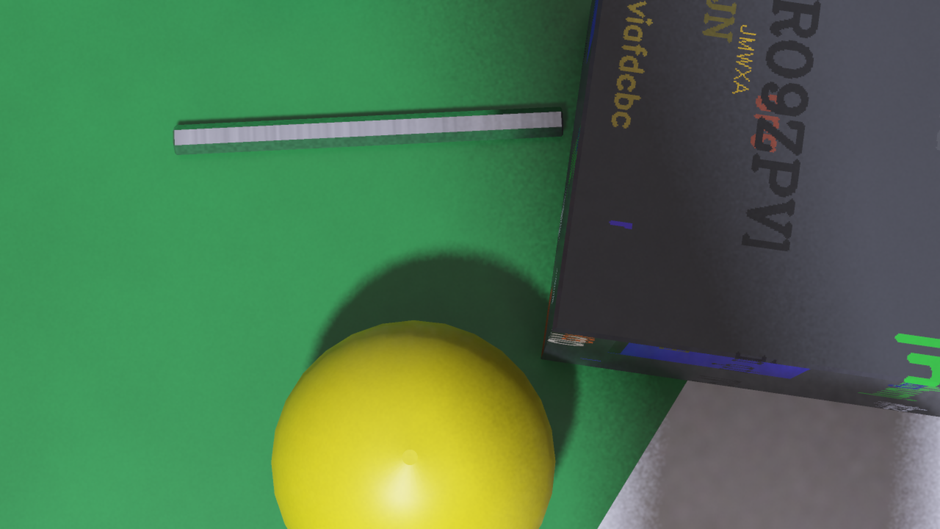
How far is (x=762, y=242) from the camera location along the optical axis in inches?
16.22

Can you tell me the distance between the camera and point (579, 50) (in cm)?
48.4

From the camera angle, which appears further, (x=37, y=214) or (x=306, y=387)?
(x=37, y=214)

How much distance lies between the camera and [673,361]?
0.434m

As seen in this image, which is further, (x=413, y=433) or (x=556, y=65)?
(x=556, y=65)

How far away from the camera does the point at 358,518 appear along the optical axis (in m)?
0.419

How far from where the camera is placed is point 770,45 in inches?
16.39

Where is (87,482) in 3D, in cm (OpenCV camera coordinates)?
(-8.2, 4.6, 47.2)

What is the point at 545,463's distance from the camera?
0.433 meters

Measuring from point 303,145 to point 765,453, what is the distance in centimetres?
11.9

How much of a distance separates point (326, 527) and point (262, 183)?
0.295 ft

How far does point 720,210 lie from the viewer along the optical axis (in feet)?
1.354

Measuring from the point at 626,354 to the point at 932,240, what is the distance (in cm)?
6.4

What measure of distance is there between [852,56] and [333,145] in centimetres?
11.9

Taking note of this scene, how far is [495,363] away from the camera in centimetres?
43.4

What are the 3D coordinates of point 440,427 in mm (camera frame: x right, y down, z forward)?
(-5, 31, 418)

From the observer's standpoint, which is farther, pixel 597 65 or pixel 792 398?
pixel 792 398

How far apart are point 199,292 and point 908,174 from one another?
15.6 centimetres

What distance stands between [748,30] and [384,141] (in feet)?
0.311

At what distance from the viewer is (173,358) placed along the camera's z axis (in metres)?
0.476

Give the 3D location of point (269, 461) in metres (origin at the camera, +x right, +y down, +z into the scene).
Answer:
(-0.043, 0.042, 0.473)
